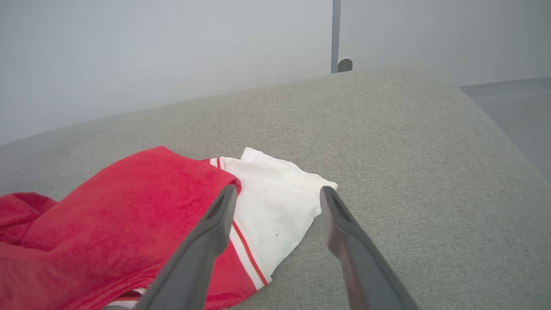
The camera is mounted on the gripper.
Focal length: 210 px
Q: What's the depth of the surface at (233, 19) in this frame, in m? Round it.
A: 0.47 metres
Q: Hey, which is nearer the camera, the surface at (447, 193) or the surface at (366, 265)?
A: The surface at (366, 265)
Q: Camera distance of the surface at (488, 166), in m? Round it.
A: 0.23 metres
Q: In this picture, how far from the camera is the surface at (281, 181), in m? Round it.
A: 0.24 metres
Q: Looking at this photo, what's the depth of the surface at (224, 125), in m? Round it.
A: 0.33 metres
